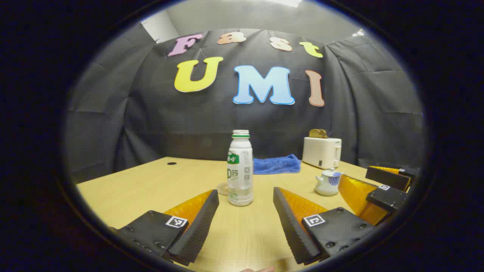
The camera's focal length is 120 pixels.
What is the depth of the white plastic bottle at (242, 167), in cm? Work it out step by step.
Actual size ≈ 5.8 cm
Opposite edges: (227, 167), (253, 167)
Apparent size = 253 - 227 = 26 px
Distance from the camera = focal length · actual size / apparent size = 120 · 5.8 / 26 = 26.8 cm
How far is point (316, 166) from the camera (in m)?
0.555
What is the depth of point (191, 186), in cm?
37.0
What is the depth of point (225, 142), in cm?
71.0
